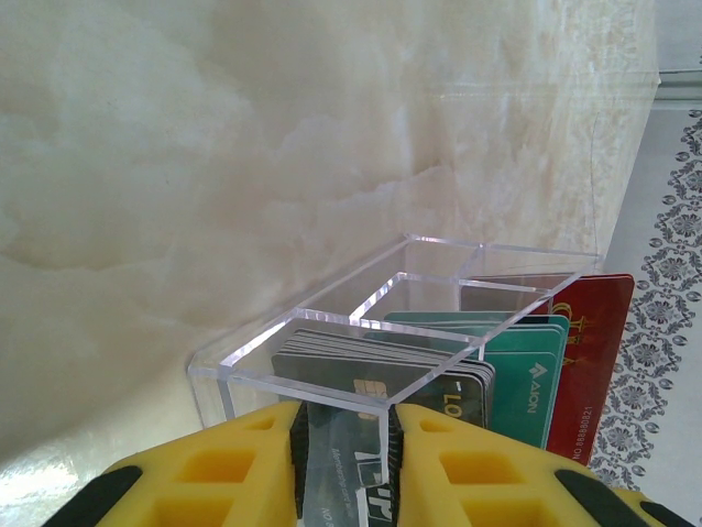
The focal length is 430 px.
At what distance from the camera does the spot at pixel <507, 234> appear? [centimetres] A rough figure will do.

about 25 centimetres

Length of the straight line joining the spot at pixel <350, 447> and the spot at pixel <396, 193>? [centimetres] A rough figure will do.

about 9 centimetres

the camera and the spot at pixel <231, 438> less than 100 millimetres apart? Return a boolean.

true

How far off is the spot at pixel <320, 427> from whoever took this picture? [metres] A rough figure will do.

about 0.12 metres

